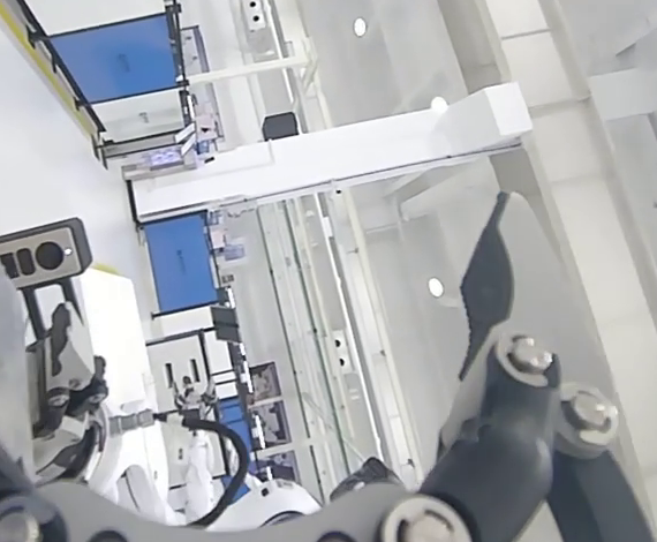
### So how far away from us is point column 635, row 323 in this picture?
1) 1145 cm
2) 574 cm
2

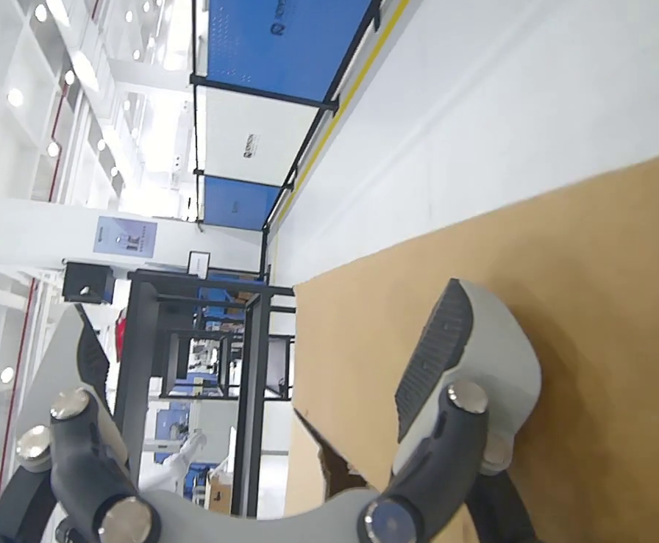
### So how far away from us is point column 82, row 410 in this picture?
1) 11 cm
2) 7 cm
2

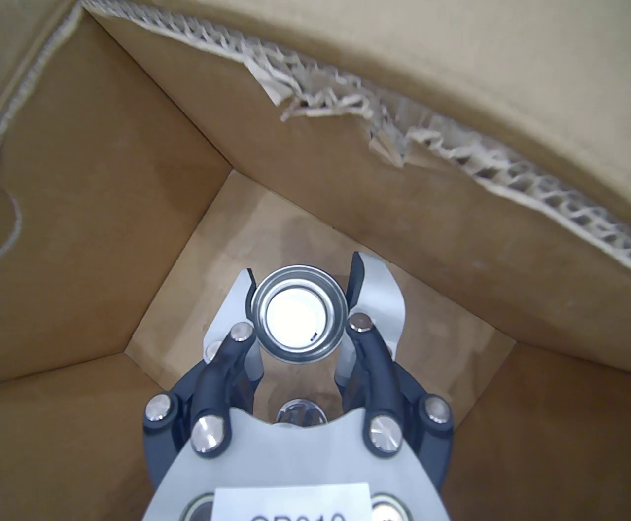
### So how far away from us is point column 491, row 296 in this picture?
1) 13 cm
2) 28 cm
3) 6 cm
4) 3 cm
1

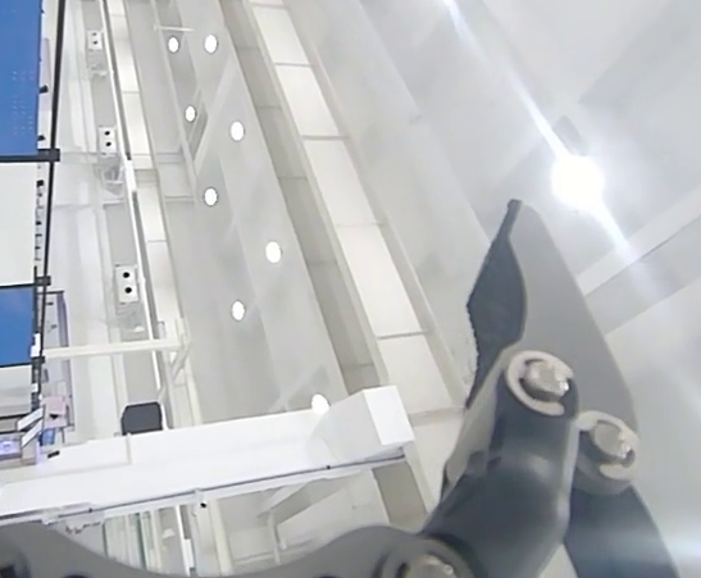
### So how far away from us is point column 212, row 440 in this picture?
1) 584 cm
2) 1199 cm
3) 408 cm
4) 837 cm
1

